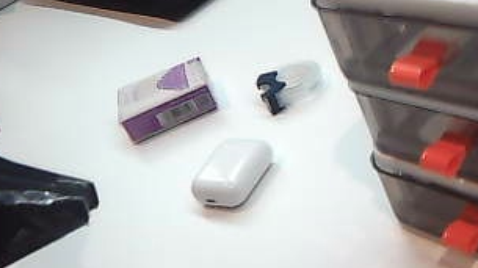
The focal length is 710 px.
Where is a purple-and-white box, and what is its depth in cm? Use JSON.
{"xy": [173, 97], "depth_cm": 55.9}
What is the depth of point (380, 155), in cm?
36.8
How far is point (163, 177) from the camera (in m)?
0.53
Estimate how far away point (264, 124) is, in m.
0.54
